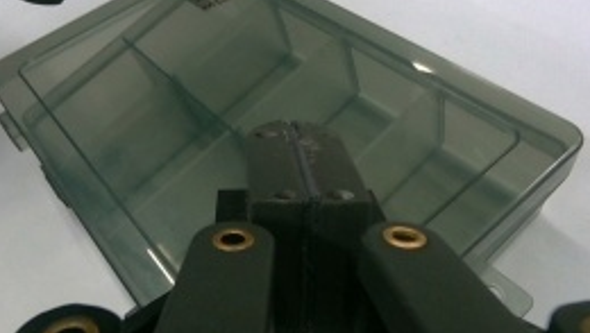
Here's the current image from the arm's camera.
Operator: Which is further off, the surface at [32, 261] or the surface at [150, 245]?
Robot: the surface at [32, 261]
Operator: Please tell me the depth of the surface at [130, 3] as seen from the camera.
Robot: 10.0 inches
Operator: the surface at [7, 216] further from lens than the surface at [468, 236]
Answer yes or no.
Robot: yes
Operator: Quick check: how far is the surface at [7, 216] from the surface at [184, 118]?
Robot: 4.5 inches
